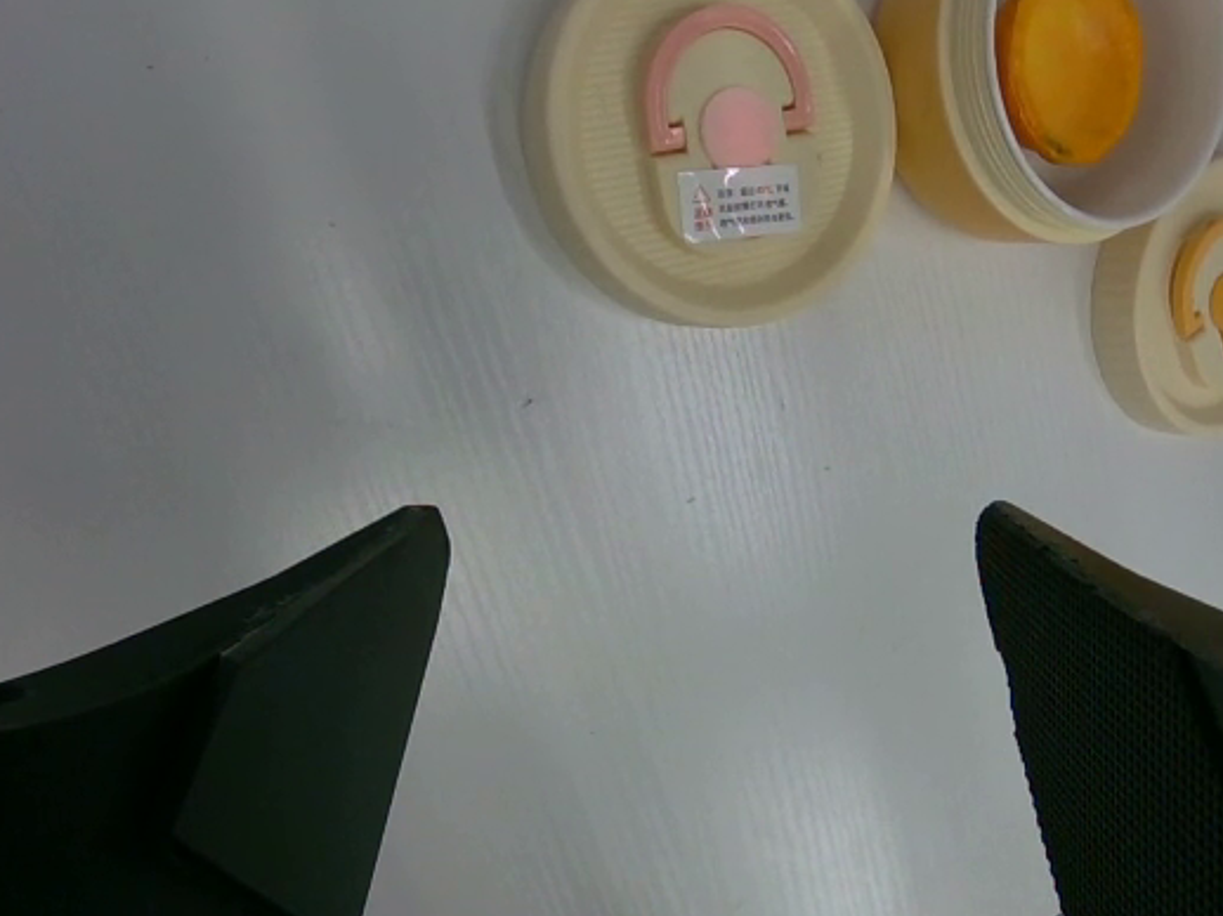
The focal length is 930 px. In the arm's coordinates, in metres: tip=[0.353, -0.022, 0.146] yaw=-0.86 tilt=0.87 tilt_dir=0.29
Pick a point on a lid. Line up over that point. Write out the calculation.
Lid: at (709, 126)
Where the gripper would land: (510, 439)
Offset right in the picture ≈ 0.054 m
Offset up in the picture ≈ 0.089 m
Picture right, in the arm's axes = (cos(yaw), sin(yaw)) = (cos(-0.86), sin(-0.86)) = (0.652, -0.758)
Picture up, in the arm's axes = (-sin(yaw), cos(yaw)) = (0.758, 0.652)
Move = offset right × picture right + offset up × picture up = 0.054 × (0.652, -0.758) + 0.089 × (0.758, 0.652) = (0.103, 0.017) m
Target = tip + move = (0.353, -0.022) + (0.103, 0.017) = (0.456, -0.005) m
Length of the move = √(0.103² + 0.017²) = 0.104 m
Already lined up (within 0.02 m)? 0.104 ≥ 0.02, so no
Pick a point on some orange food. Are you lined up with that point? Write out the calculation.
Orange food: at (1070, 48)
Where the gripper would land: (510, 439)
Offset right in the picture ≈ 0.175 m
Offset up in the picture ≈ 0.120 m
Picture right, in the arm's axes = (cos(yaw), sin(yaw)) = (cos(-0.86), sin(-0.86)) = (0.652, -0.758)
Picture up, in the arm's axes = (-sin(yaw), cos(yaw)) = (0.758, 0.652)
Move = offset right × picture right + offset up × picture up = 0.175 × (0.652, -0.758) + 0.120 × (0.758, 0.652) = (0.205, -0.054) m
Target = tip + move = (0.353, -0.022) + (0.205, -0.054) = (0.558, -0.076) m
Length of the move = √(0.205² + (-0.054)²) = 0.212 m
Lined up (within 0.02 m)? 0.212 ≥ 0.02, so no
